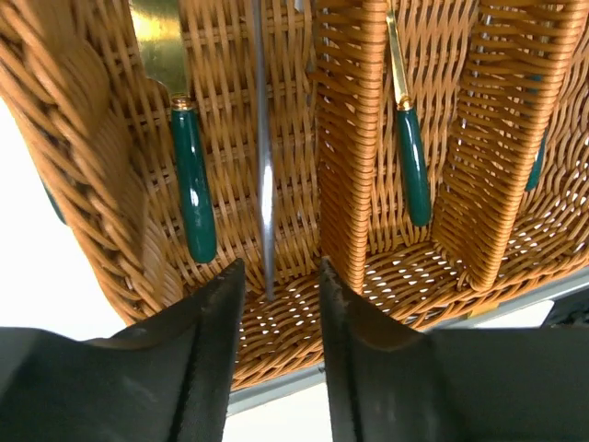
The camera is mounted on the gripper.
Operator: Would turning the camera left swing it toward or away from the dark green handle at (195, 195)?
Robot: toward
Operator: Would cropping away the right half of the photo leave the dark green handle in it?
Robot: yes
